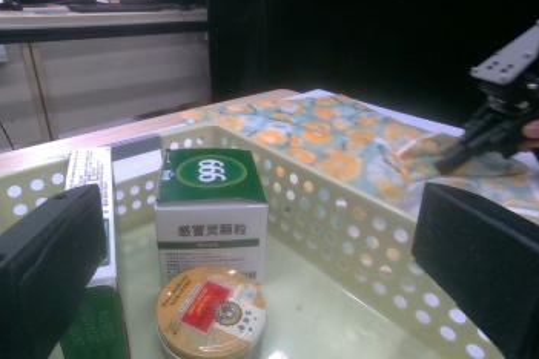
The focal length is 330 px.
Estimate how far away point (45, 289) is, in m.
0.064
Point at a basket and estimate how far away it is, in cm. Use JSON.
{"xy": [358, 307], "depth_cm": 24.5}
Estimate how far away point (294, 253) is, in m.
0.291
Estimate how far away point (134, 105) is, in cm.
167.3
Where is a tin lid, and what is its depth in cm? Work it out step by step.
Pixel: (211, 309)
Endpoints: (157, 312), (264, 312)
Size in the image = 264 - 157 = 107 px
Actual size ≈ 6.8 cm
Depth = focal length * actual size / size in the image = 330 * 6.8 / 107 = 21.0 cm
